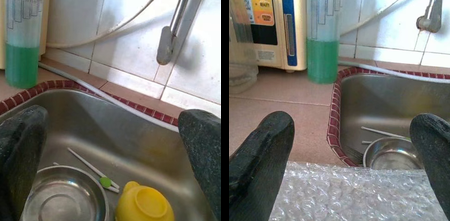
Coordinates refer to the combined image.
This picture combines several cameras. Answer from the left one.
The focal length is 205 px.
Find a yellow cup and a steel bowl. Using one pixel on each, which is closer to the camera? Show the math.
Yellow cup: pixel (143, 209), depth ≈ 34.4 cm
Steel bowl: pixel (63, 198), depth ≈ 39.2 cm
Comparison: 34.4 < 39.2
Closer to the camera: yellow cup
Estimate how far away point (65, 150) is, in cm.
49.1
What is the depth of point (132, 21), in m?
0.442
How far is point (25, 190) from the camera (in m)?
0.073
